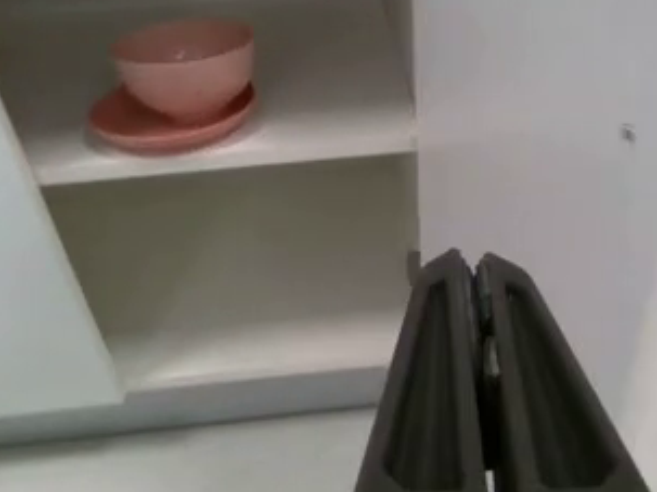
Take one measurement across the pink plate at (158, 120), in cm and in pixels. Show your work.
True size ≈ 16.1 cm
Opposite edges: (89, 122), (246, 119)
Size in pixels = √((246 − 89)² + (122 − 119)²) = 157 px
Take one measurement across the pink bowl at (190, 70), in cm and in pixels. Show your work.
True size ≈ 12.7 cm
Opposite edges: (118, 70), (250, 70)
Size in pixels = 250 − 118 = 132 px
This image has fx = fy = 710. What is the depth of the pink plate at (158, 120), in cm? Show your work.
Depth = focal length × true size ÷ size in pixels = 710 × 16.1 ÷ 157 = 72.8 cm
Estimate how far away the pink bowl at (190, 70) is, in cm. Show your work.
Depth = focal length × true size ÷ size in pixels = 710 × 12.7 ÷ 132 = 68.3 cm
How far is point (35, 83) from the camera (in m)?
0.845
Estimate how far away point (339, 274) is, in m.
0.978
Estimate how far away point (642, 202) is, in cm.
34.0
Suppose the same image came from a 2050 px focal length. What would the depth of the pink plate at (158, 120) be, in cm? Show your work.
Depth = focal length × true size ÷ size in pixels = 2050 × 16.1 ÷ 157 = 210.2 cm
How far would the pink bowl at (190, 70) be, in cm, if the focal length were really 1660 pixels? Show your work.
Depth = focal length × true size ÷ size in pixels = 1660 × 12.7 ÷ 132 = 159.7 cm
